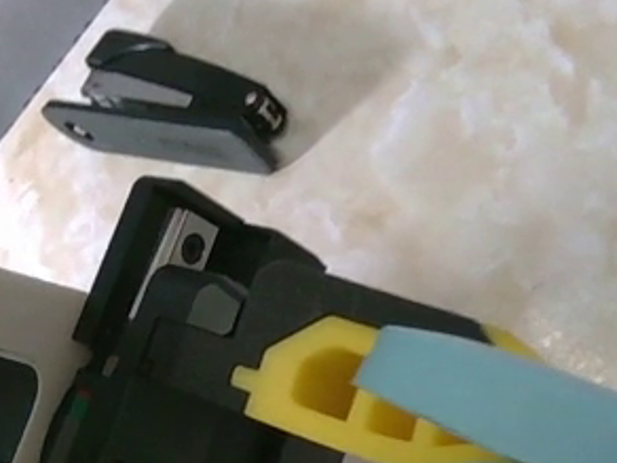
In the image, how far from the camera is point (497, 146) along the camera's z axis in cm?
35.8

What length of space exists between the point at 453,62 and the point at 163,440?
284mm

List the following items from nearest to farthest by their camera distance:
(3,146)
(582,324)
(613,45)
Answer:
(582,324) → (613,45) → (3,146)

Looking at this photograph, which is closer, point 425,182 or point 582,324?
point 582,324

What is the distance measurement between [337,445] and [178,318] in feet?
0.114

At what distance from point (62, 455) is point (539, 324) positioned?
0.729ft

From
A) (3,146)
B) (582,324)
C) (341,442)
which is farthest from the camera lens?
(3,146)

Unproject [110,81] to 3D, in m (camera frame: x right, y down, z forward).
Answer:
(-0.111, -0.083, 0.481)

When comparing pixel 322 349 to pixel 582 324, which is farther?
pixel 582 324

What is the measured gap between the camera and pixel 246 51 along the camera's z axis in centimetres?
46.6

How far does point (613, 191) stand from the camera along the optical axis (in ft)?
1.058

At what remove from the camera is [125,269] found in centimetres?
15.2

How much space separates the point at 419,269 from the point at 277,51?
0.521 feet

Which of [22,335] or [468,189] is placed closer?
[22,335]

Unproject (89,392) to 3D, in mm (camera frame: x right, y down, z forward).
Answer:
(-38, 28, 143)

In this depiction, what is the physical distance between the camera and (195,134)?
1.372ft

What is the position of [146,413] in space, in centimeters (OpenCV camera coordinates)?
(-2.8, 3.1, 14.0)

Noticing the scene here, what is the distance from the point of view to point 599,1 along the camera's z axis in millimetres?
357

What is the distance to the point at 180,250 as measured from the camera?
15.6cm

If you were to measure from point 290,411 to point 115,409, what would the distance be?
3.2 cm

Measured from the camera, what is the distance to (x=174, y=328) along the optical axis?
5.38 inches

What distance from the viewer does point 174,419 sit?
14.5cm

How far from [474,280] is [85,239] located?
0.802 ft
